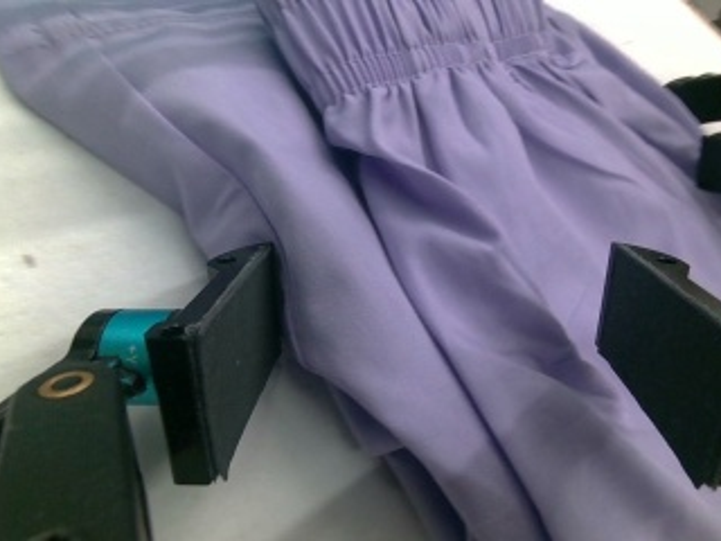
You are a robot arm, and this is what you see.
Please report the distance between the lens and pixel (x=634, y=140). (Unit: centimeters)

The depth is 17.9 centimeters.

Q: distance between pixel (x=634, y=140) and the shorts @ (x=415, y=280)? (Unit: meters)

Around 0.134 meters.

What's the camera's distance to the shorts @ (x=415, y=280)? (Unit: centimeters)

9.8 centimeters, roughly.

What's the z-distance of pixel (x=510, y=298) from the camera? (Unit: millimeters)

It's roughly 100 millimeters from the lens.

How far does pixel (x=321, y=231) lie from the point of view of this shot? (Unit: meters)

I'd say 0.097 meters.

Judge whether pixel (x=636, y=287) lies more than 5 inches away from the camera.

Nope.

